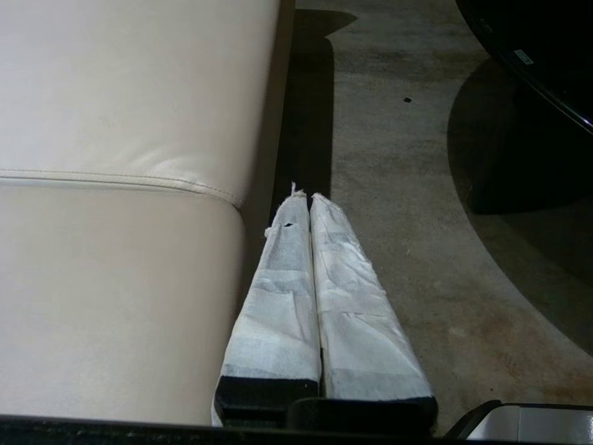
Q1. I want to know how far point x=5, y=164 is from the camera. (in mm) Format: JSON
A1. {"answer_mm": 379}

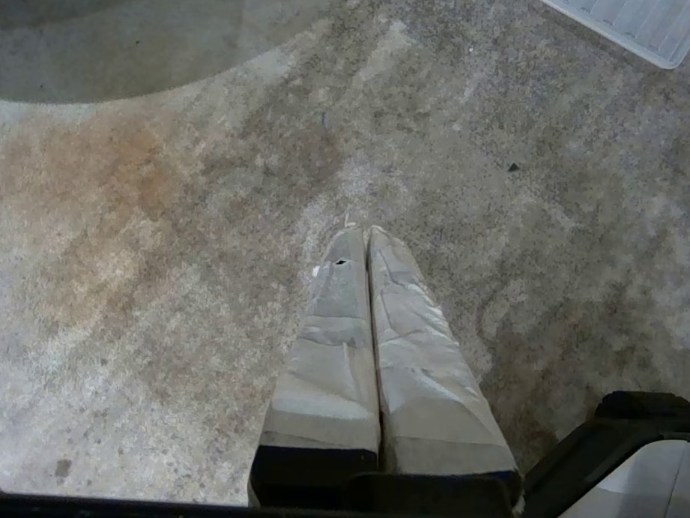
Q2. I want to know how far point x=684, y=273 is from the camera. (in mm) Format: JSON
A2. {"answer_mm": 629}

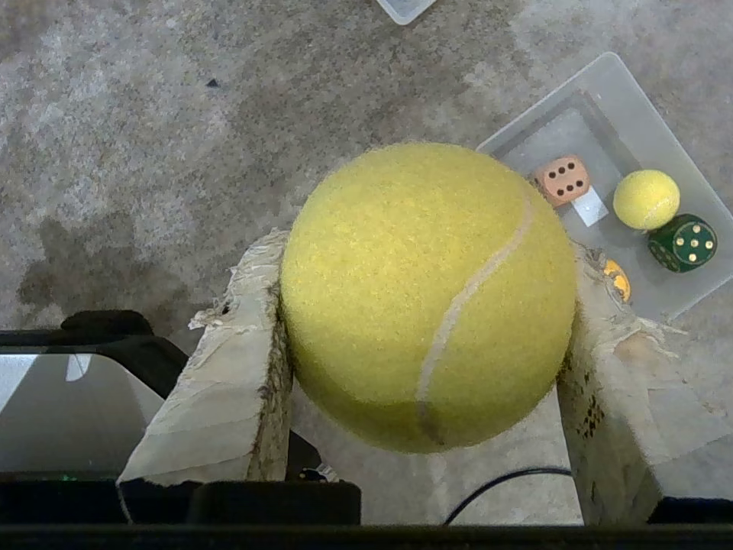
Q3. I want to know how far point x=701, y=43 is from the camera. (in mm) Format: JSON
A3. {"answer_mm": 561}

